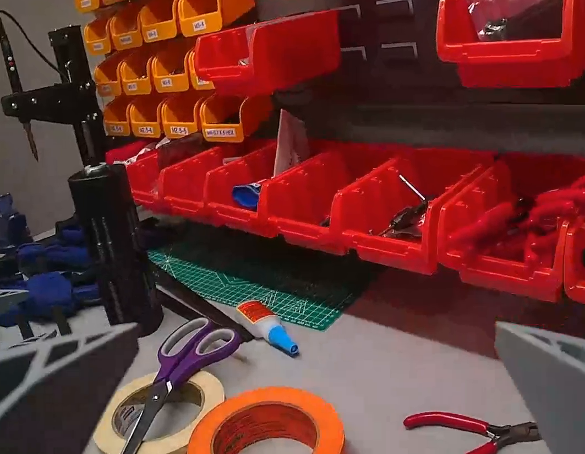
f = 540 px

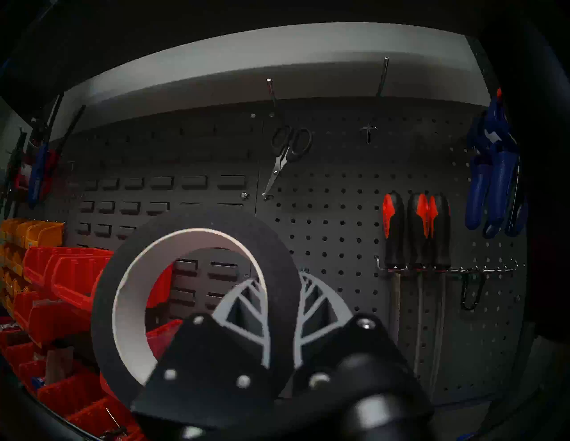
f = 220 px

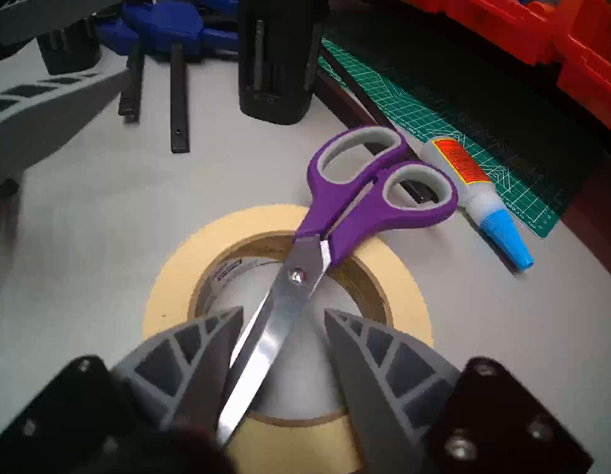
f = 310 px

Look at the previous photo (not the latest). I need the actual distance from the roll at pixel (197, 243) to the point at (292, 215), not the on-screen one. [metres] 0.233 metres
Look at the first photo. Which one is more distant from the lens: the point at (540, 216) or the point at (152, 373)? the point at (152, 373)
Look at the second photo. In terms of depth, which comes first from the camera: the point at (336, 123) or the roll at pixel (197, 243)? the roll at pixel (197, 243)
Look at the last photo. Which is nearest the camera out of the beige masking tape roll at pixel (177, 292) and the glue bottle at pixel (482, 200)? the beige masking tape roll
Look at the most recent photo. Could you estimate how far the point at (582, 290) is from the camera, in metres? 0.178 metres
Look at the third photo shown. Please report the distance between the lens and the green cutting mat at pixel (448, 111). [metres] 0.291 metres
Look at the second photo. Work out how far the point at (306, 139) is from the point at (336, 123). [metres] 0.076 metres
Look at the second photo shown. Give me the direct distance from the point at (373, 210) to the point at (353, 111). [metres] 0.173 metres
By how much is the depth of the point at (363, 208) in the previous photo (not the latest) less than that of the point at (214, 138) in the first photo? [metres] 0.451 metres
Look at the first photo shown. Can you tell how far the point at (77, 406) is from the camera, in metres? 0.092 metres
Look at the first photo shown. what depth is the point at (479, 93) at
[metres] 0.557 metres
